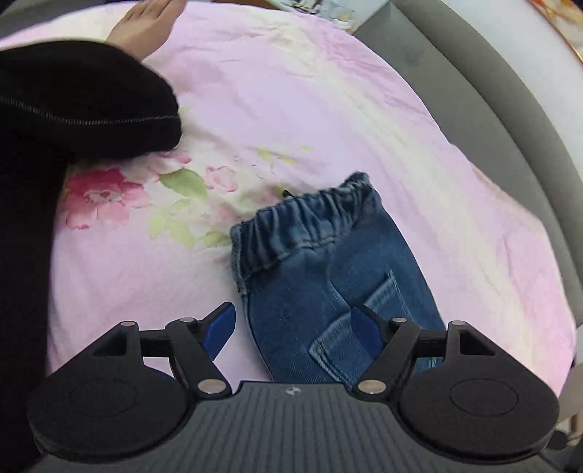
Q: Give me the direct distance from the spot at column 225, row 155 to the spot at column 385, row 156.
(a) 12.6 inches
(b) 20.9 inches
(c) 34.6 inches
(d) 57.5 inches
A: (a)
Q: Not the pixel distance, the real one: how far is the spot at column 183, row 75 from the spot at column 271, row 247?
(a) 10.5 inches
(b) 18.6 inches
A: (a)
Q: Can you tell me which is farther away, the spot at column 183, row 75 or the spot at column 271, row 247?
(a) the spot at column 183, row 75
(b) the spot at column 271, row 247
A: (a)
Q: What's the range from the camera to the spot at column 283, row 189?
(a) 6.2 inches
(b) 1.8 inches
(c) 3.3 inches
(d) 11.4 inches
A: (d)
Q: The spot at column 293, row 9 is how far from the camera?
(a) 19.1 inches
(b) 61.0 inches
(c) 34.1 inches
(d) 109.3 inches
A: (c)
